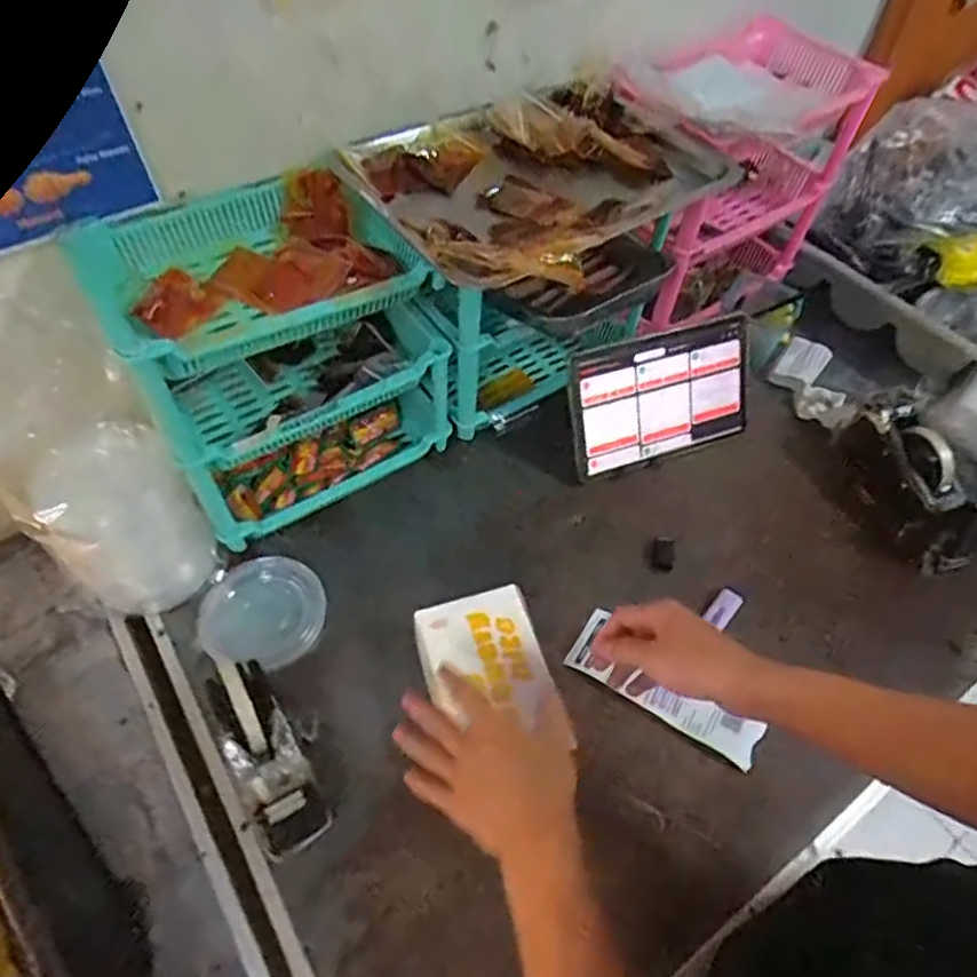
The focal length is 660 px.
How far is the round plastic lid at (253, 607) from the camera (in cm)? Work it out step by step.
Edges: (197, 613), (326, 613)
Real size ≈ 14.3 cm
Size in pixels = 326 − 197 = 129 px
Depth = focal length × real size ÷ size in pixels = 660 × 14.3 ÷ 129 = 73.2 cm
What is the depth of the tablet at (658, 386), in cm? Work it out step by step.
Edges: (570, 419), (745, 375)
Real size ≈ 23.0 cm
Size in pixels = √((745 − 570)² + (419 − 375)²) = 180 px
Depth = focal length × real size ÷ size in pixels = 660 × 23.0 ÷ 180 = 84.3 cm
